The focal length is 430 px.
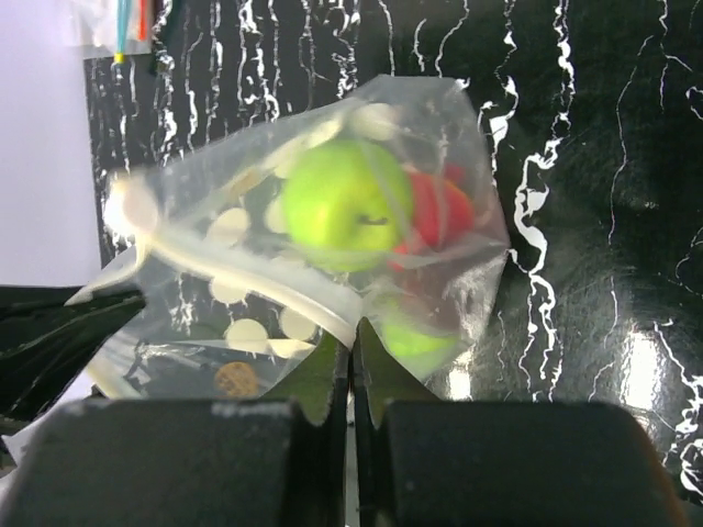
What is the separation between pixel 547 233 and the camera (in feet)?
1.040

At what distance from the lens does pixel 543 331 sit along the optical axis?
328 millimetres

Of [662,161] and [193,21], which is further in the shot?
[193,21]

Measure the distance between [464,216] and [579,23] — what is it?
6.79 inches

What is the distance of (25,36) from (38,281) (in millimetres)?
386

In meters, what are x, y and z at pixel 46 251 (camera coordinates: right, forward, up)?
(-0.523, 0.720, 0.028)

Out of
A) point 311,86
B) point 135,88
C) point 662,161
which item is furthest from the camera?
point 135,88

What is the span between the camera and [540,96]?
307 millimetres

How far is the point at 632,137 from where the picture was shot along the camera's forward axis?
278mm

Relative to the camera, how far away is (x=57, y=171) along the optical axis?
71.6 centimetres

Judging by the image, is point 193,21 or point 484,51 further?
point 193,21

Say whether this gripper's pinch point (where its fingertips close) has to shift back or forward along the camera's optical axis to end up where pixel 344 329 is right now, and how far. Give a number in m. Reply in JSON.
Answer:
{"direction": "back", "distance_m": 0.023}

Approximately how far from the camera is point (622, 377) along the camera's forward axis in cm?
30.1

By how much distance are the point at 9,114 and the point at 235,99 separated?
431mm

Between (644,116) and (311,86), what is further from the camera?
(311,86)

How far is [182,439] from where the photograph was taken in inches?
1.25

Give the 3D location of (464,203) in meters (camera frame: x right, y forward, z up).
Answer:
(0.060, 0.237, 0.036)

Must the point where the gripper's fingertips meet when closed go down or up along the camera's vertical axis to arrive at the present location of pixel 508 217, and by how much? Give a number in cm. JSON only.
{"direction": "up", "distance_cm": 5.8}

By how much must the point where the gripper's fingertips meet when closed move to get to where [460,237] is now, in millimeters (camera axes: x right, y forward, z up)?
(59, 85, 36)

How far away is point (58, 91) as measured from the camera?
0.700 metres

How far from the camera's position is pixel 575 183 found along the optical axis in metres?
0.302

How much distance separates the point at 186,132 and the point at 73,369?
409mm

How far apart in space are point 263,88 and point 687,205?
0.398 m

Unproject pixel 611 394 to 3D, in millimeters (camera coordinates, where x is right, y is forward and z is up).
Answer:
(184, 306, -91)

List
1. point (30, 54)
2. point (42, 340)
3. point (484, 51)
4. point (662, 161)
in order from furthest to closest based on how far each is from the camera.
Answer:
point (30, 54) → point (484, 51) → point (662, 161) → point (42, 340)

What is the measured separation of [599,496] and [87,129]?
0.862 m

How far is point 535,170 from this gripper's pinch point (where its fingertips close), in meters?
0.233
